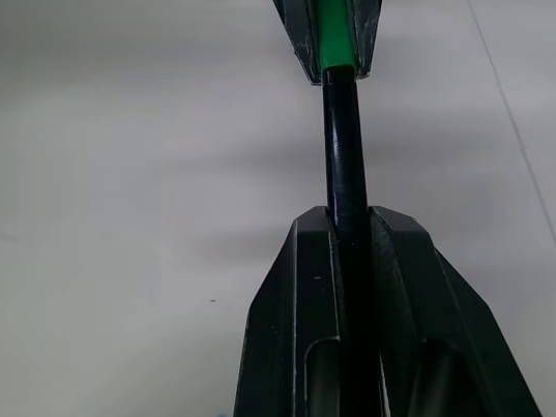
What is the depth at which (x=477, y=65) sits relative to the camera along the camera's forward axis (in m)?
0.284

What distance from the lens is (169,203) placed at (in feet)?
0.656

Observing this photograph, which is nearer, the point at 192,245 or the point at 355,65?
the point at 355,65

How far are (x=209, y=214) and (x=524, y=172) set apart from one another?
0.676ft

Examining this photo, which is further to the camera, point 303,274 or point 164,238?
point 164,238

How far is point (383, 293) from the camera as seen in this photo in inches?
2.97

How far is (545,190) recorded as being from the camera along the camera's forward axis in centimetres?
26.0

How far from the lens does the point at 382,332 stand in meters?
0.075

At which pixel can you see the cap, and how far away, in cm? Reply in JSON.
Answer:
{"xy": [332, 26], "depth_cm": 10.6}

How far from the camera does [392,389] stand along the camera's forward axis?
6.9 centimetres

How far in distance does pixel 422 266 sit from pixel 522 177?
0.237 metres

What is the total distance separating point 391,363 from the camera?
0.227 ft

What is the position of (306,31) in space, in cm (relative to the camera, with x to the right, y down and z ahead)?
(0.8, -4.7, 10.7)

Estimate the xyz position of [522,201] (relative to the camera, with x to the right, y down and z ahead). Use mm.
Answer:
(154, -5, 252)

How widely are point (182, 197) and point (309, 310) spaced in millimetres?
152

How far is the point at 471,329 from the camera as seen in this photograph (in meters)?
0.060

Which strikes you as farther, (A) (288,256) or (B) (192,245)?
(B) (192,245)

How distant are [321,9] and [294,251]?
0.071 m

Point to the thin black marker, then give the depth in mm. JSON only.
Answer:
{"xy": [345, 168], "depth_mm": 94}
